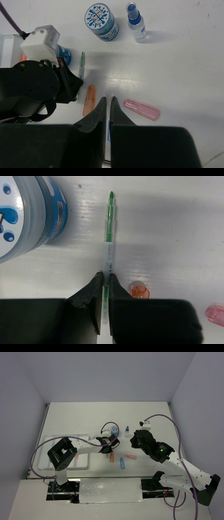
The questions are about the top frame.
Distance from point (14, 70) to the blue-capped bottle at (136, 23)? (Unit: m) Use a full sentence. Point (14, 70) lies at a distance from the blue-capped bottle at (136, 23) of about 0.209m.
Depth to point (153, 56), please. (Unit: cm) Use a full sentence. The depth of point (153, 56) is 33.3cm.
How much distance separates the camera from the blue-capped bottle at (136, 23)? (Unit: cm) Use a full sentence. The range from the camera to the blue-capped bottle at (136, 23) is 25.5cm.
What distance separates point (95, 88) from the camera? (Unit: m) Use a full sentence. The camera sees point (95, 88) at a depth of 0.369m.
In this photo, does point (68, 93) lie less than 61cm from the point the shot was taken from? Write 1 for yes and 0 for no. 1
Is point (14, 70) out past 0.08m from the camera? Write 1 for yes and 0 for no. 1
